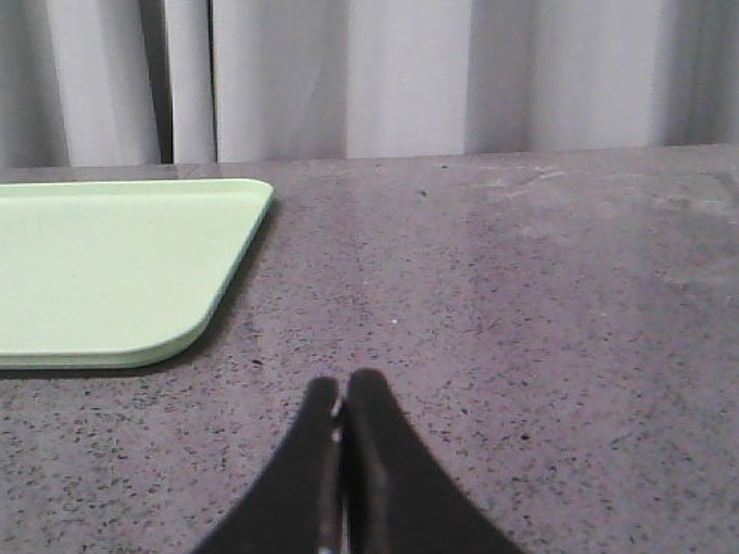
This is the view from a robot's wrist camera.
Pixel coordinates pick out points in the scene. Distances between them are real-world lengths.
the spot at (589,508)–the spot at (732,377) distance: 10.8 cm
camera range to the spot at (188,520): 24.7 cm
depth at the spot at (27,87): 67.9 cm
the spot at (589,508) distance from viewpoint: 24.6 cm
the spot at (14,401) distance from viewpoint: 31.5 cm
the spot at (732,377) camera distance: 31.3 cm
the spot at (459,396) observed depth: 30.6 cm
